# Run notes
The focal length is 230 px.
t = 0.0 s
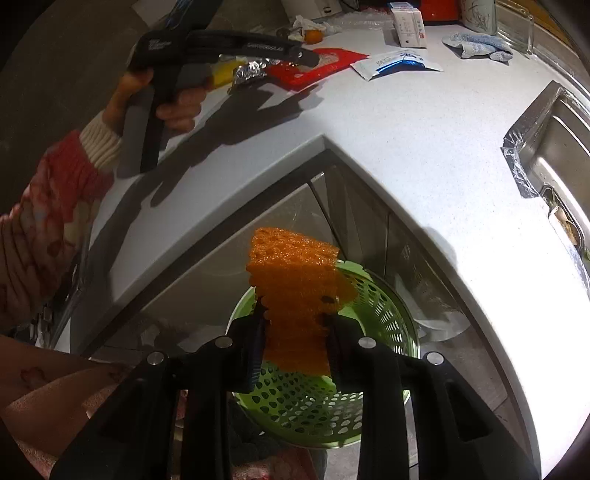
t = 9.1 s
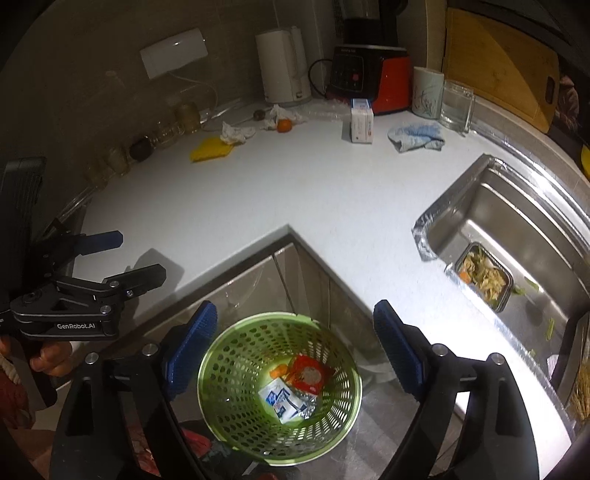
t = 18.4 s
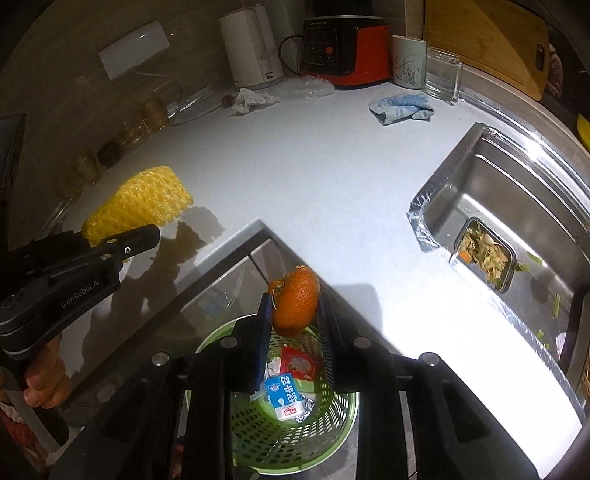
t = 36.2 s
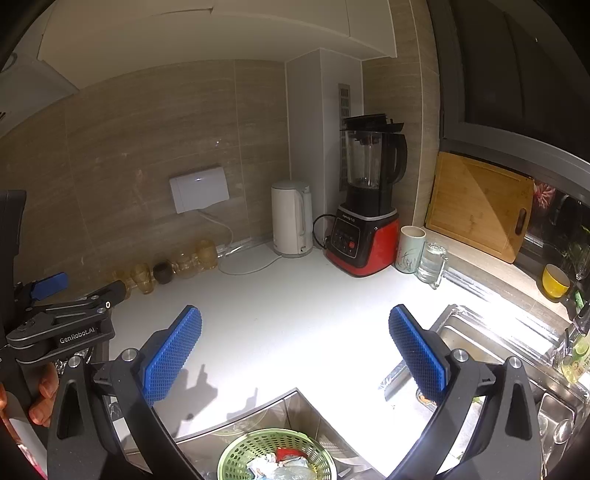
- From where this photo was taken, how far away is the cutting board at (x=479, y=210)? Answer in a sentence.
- The distance from the camera to the cutting board at (x=479, y=210) is 58.4 centimeters.
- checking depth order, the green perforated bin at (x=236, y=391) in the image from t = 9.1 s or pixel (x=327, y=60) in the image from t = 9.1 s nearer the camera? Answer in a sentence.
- Of the green perforated bin at (x=236, y=391) in the image from t = 9.1 s and pixel (x=327, y=60) in the image from t = 9.1 s, the one in front from the camera's view is the green perforated bin at (x=236, y=391) in the image from t = 9.1 s.
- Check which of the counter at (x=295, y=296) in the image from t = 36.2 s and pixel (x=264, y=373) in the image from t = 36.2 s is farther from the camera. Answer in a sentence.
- Looking at the counter at (x=295, y=296) in the image from t = 36.2 s and pixel (x=264, y=373) in the image from t = 36.2 s, the one further back is the counter at (x=295, y=296) in the image from t = 36.2 s.
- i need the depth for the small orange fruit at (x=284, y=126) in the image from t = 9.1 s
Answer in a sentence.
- Along the camera's viewing axis, the small orange fruit at (x=284, y=126) in the image from t = 9.1 s is 46.0 centimeters out.
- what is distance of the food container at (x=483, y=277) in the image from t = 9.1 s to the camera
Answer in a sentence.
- The food container at (x=483, y=277) in the image from t = 9.1 s has a depth from the camera of 40.0 centimeters.
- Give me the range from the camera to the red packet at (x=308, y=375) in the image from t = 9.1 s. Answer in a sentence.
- Relative to the camera, the red packet at (x=308, y=375) in the image from t = 9.1 s sits at a depth of 48.0 centimeters.
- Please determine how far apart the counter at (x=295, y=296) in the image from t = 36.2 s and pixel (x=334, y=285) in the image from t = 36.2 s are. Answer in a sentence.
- The direct distance between the counter at (x=295, y=296) in the image from t = 36.2 s and pixel (x=334, y=285) in the image from t = 36.2 s works out to 12.5 centimeters.
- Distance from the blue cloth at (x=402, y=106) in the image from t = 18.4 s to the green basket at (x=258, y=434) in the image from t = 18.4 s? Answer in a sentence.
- The green basket at (x=258, y=434) in the image from t = 18.4 s and the blue cloth at (x=402, y=106) in the image from t = 18.4 s sit about 70.2 centimeters from each other.
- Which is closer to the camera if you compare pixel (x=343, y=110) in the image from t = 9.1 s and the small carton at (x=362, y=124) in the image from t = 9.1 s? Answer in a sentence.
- Pixel (x=343, y=110) in the image from t = 9.1 s and the small carton at (x=362, y=124) in the image from t = 9.1 s differ in depth, and the closer of them is the small carton at (x=362, y=124) in the image from t = 9.1 s.
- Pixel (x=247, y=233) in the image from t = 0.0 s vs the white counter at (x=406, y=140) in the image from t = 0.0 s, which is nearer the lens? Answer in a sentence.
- Between the white counter at (x=406, y=140) in the image from t = 0.0 s and pixel (x=247, y=233) in the image from t = 0.0 s, the nearer to the camera turns out to be the white counter at (x=406, y=140) in the image from t = 0.0 s.
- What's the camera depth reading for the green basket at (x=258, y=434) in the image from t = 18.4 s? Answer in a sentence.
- The estimated depth of the green basket at (x=258, y=434) in the image from t = 18.4 s from the camera is 35.3 centimeters.
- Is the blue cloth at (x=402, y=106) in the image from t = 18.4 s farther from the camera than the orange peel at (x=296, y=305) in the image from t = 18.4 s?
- yes
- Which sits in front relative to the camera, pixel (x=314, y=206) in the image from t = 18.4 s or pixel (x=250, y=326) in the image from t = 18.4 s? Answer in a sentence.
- Between pixel (x=314, y=206) in the image from t = 18.4 s and pixel (x=250, y=326) in the image from t = 18.4 s, the lens is nearest to pixel (x=250, y=326) in the image from t = 18.4 s.
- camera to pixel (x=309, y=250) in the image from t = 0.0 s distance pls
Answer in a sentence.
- The camera depth at pixel (x=309, y=250) in the image from t = 0.0 s is 10.4 centimeters.
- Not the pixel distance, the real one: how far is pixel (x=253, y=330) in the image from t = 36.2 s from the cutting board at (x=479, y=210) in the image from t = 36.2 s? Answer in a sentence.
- The direct distance between pixel (x=253, y=330) in the image from t = 36.2 s and the cutting board at (x=479, y=210) in the image from t = 36.2 s works out to 80.9 centimeters.
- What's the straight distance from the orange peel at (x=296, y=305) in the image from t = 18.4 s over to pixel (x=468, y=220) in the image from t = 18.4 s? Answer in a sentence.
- The direct distance between the orange peel at (x=296, y=305) in the image from t = 18.4 s and pixel (x=468, y=220) in the image from t = 18.4 s works out to 50.9 centimeters.
